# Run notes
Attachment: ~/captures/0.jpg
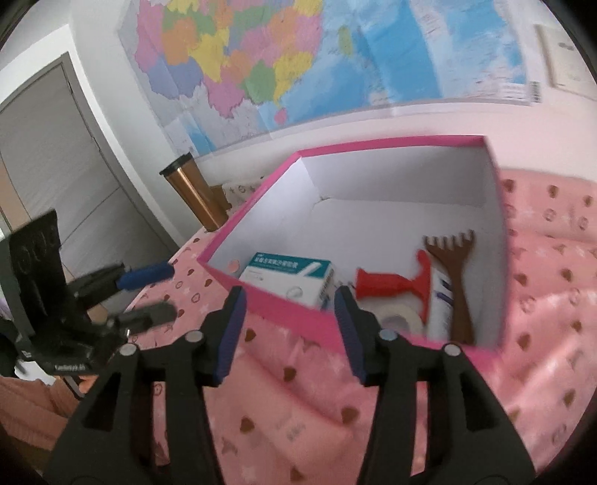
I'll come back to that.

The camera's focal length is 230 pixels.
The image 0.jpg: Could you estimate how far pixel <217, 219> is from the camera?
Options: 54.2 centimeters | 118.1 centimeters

54.2 centimeters

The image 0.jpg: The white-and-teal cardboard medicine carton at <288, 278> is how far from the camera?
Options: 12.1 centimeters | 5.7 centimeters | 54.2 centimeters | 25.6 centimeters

25.6 centimeters

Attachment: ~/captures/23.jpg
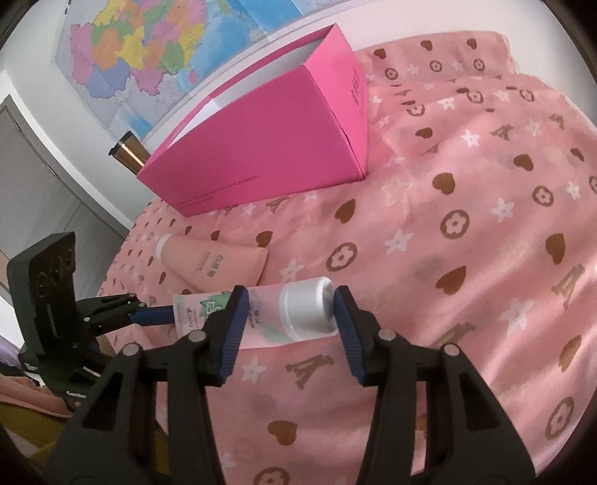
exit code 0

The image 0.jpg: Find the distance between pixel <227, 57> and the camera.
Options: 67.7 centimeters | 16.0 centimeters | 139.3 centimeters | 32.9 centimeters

32.9 centimeters

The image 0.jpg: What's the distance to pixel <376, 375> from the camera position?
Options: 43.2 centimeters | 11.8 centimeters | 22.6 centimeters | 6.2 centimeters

6.2 centimeters

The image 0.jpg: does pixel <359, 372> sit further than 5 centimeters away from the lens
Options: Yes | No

Yes

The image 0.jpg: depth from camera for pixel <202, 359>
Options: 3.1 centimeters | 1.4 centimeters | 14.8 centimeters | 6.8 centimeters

6.8 centimeters

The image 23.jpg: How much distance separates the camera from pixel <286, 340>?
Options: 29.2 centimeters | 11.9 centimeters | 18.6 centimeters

11.9 centimeters

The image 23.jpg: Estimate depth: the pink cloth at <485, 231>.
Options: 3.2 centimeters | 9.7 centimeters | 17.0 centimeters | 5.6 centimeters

9.7 centimeters

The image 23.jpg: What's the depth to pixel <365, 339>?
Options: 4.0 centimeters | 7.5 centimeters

7.5 centimeters

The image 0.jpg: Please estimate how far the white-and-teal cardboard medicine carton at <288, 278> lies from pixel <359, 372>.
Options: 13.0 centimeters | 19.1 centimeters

19.1 centimeters

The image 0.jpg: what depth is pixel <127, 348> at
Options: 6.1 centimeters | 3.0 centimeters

6.1 centimeters

